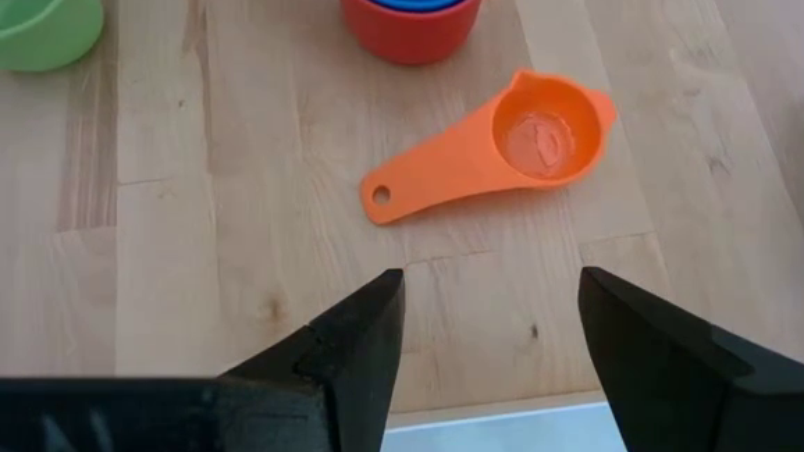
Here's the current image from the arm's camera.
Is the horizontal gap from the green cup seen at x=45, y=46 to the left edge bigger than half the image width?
no
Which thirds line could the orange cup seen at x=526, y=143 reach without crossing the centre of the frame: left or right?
right
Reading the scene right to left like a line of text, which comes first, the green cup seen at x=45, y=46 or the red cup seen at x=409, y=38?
the red cup
